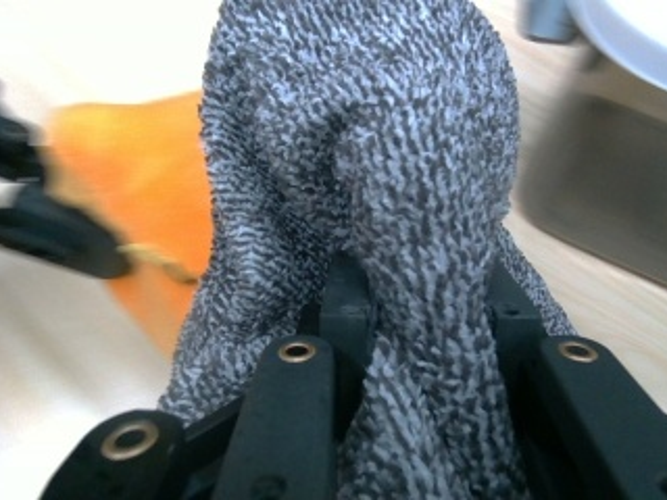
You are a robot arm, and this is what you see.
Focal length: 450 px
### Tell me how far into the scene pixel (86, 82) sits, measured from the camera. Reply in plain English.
Relative to the camera, pixel (86, 82) sits at a depth of 29.6 cm.

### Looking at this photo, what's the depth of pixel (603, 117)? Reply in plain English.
In camera coordinates, pixel (603, 117) has a depth of 28.5 cm.

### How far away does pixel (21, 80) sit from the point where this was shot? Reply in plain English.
In this image, the depth of pixel (21, 80) is roughly 29.7 cm.

